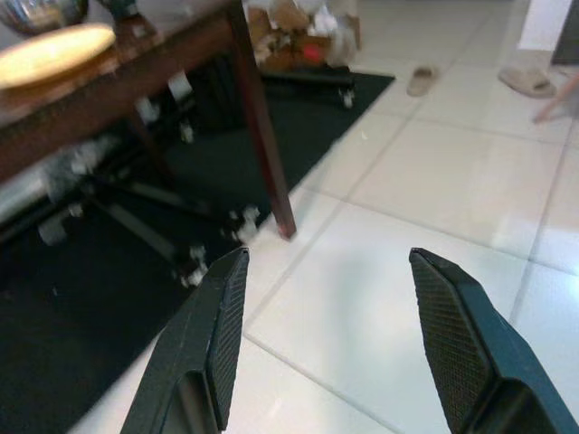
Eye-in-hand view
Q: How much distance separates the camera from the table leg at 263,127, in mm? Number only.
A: 867
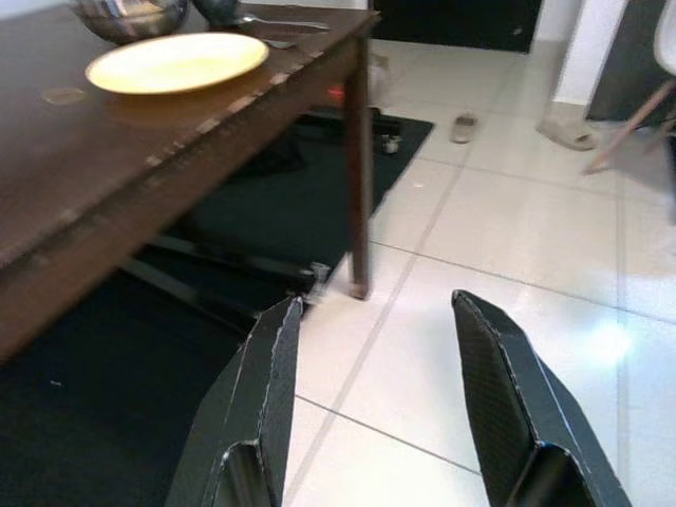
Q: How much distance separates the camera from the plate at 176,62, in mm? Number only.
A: 547
